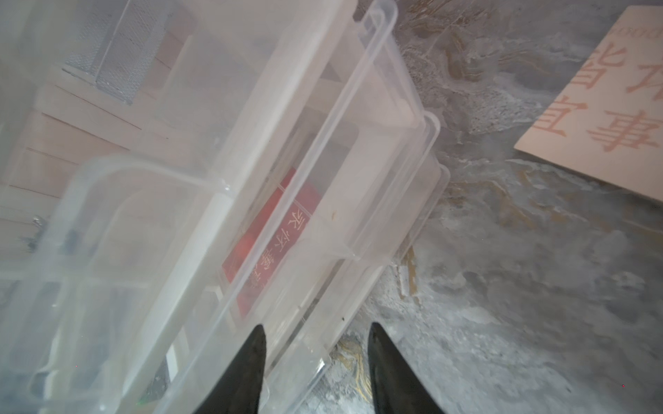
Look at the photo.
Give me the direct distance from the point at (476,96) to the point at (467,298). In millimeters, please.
136 millimeters.

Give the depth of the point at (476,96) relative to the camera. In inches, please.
7.1 inches.

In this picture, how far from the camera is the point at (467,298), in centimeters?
15.0 centimeters.

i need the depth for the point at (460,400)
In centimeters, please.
13.8 centimeters.

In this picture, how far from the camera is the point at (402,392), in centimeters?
6.4 centimeters.

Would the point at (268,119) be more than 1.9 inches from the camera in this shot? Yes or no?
Yes.

